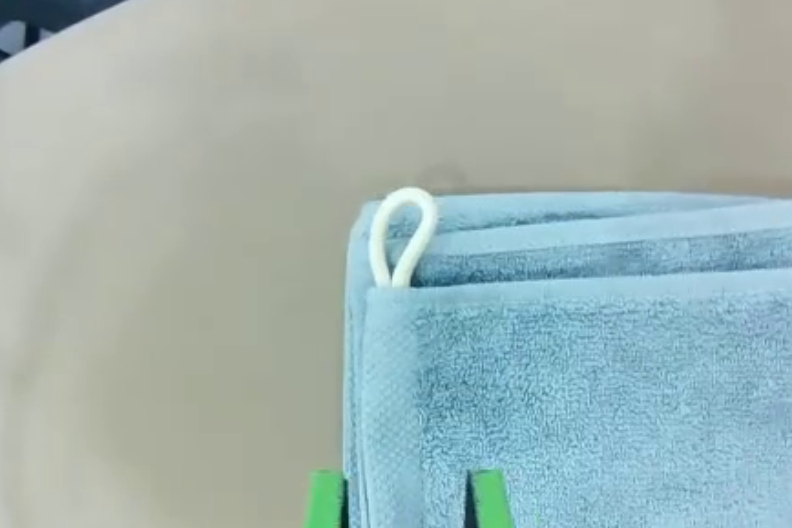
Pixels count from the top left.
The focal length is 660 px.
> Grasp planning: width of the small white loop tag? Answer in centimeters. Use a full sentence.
The real-world width of the small white loop tag is close to 1.9 centimeters.
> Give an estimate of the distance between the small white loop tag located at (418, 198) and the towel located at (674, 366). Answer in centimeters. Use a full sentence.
distance from the small white loop tag located at (418, 198) to the towel located at (674, 366) is roughly 9.3 centimeters
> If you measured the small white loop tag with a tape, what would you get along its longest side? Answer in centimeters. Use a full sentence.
Measured along its longest side, the small white loop tag is about 3.3 centimeters.
